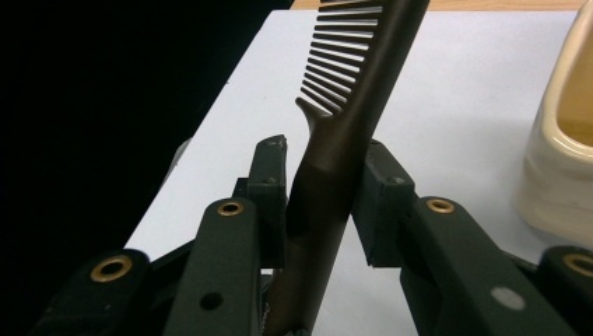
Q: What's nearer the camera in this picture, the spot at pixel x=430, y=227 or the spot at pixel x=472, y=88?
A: the spot at pixel x=430, y=227
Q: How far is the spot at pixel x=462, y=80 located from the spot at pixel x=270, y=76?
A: 206 millimeters
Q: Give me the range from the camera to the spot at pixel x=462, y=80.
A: 252 millimeters
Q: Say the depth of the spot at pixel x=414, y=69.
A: 279 millimeters
